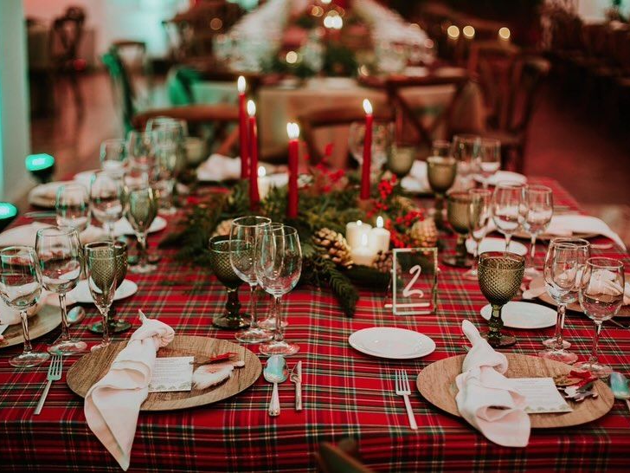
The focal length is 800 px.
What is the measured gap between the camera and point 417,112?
4.88 m

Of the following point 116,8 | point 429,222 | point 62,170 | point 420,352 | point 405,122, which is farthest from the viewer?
point 116,8

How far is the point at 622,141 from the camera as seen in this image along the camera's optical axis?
7785mm

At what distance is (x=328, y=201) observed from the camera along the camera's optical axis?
209 centimetres

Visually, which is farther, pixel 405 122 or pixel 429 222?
pixel 405 122

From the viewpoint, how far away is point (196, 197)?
2.68 m

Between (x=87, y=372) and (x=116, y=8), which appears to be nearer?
(x=87, y=372)

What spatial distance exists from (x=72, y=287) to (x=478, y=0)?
1255 centimetres

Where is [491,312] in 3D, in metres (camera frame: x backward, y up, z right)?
(-1.71, -0.16, 0.37)

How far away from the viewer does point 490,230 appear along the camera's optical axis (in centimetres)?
231

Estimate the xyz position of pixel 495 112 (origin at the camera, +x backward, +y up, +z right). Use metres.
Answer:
(-5.88, 0.91, 1.32)

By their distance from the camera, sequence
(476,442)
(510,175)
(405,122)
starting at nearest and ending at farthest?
(476,442) → (510,175) → (405,122)

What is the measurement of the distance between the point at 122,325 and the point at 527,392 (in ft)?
2.65

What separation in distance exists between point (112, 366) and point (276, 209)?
796 mm

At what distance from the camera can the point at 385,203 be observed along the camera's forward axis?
2101mm

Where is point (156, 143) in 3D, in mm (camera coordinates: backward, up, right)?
(-2568, 297, -507)

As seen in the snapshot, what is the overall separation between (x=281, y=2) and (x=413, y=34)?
7.56 ft

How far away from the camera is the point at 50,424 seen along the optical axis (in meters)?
1.25

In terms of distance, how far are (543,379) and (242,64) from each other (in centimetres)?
432

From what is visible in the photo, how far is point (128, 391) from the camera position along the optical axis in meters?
1.31

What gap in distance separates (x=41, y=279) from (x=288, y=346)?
1.56 feet

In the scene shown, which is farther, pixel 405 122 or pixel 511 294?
pixel 405 122

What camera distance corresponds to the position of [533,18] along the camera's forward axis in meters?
12.9
